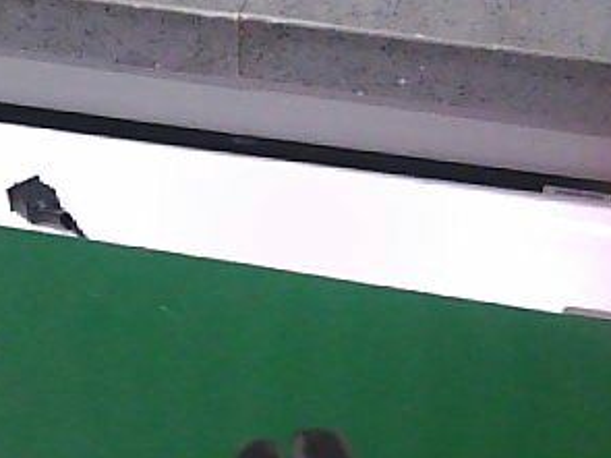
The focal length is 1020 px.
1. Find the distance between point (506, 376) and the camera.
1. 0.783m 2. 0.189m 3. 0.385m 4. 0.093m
3
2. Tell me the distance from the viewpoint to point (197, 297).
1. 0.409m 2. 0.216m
1
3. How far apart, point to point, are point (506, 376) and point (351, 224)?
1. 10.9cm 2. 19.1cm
2
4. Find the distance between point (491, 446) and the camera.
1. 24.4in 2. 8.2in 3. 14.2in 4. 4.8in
3
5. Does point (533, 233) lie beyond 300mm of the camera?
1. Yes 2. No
1
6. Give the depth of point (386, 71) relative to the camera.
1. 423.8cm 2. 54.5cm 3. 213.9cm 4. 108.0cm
2
